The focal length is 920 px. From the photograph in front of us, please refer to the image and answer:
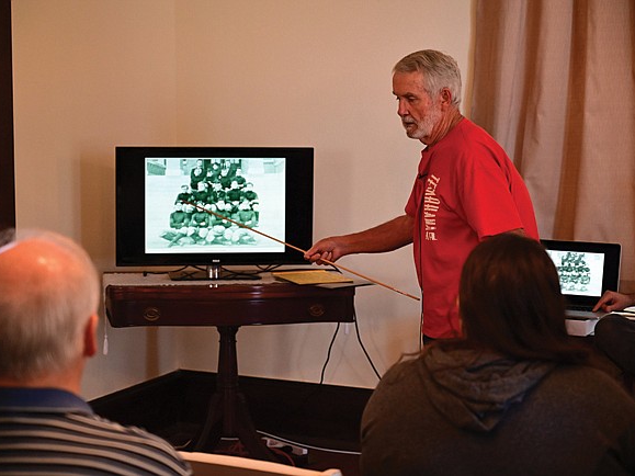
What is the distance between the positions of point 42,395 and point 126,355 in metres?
2.97

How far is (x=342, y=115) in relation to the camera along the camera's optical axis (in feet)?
13.6

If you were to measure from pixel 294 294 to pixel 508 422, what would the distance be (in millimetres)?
1907

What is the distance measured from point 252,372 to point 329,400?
0.42m

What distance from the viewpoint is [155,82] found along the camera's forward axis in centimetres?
430

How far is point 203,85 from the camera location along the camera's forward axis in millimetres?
4385

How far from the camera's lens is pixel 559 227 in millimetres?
3679

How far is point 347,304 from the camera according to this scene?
3.52 metres

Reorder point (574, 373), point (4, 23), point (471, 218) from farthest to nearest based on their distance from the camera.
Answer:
point (4, 23), point (471, 218), point (574, 373)

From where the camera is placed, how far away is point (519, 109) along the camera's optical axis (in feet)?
12.3

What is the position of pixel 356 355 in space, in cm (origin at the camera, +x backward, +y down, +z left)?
(-419, 54, -18)

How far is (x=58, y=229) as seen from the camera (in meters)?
3.78

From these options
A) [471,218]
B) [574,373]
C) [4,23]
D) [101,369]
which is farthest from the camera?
[101,369]

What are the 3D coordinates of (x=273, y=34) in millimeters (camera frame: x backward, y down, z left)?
(-4236, -936, 202)

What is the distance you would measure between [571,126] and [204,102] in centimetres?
172

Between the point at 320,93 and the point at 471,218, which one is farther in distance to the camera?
the point at 320,93

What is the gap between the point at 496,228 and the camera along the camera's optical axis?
2564 mm

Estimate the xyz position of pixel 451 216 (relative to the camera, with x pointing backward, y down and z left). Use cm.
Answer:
(-273, -6, -40)

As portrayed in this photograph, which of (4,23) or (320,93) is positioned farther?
(320,93)

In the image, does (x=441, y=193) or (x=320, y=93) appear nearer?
(x=441, y=193)

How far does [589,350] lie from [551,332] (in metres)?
0.09

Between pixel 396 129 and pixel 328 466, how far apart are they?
1.48m

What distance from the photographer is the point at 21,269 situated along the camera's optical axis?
1.28 metres
